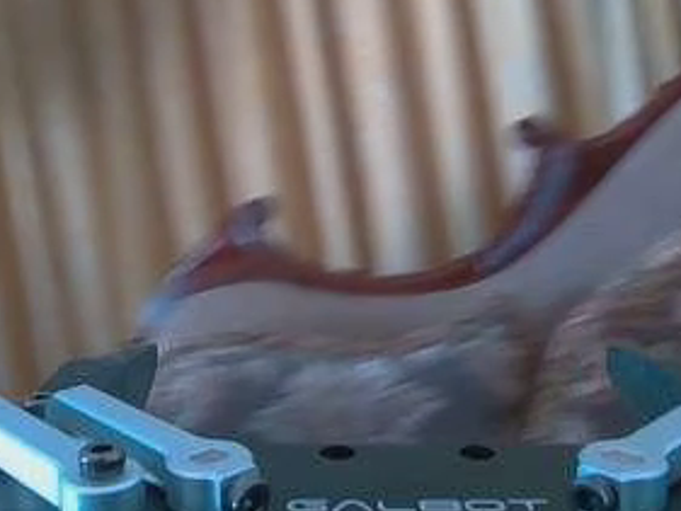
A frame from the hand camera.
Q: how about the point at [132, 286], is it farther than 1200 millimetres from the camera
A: Yep
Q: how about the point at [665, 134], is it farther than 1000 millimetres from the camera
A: Yep
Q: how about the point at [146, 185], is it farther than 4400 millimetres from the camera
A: Nope
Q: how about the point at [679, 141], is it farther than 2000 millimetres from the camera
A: Nope
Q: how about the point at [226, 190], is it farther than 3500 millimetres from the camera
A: Nope
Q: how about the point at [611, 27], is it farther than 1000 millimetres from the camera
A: Yep
